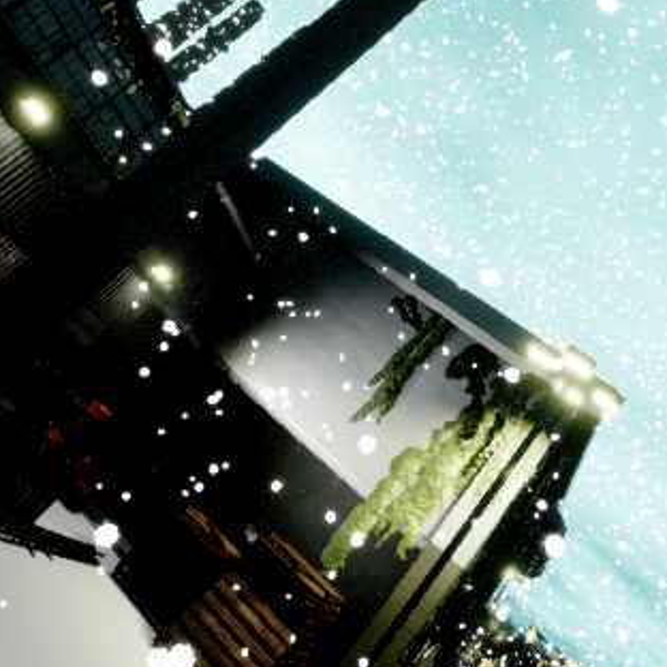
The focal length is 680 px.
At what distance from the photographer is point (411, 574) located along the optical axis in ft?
56.3

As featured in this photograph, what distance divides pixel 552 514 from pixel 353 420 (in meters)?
9.57

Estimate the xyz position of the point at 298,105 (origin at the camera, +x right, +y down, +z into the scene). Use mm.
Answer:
(-140, -954, 2739)

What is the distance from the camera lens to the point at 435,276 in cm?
1963

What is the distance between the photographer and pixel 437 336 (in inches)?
780

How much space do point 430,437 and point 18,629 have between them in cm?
1083

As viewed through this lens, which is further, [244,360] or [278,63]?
[244,360]

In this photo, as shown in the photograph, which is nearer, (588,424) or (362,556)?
(588,424)

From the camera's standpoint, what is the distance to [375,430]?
63.0 ft

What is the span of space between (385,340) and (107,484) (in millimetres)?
8631

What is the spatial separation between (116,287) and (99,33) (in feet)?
20.7

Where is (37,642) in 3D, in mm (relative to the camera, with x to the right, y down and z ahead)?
(-4004, 4104, 10752)

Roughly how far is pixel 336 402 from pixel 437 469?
11.0ft

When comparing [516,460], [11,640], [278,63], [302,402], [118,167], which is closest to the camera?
[278,63]

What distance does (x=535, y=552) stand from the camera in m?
28.9

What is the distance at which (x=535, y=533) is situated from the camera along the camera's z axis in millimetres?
26029

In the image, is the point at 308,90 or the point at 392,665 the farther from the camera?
the point at 392,665

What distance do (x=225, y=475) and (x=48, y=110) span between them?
14.2 meters

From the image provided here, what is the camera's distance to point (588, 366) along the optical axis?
595 inches

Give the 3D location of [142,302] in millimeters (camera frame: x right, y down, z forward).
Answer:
(-4731, -939, 17847)

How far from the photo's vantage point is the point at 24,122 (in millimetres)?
12354

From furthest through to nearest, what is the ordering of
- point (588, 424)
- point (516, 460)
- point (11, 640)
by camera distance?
1. point (588, 424)
2. point (516, 460)
3. point (11, 640)

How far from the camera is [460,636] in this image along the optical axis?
34823mm
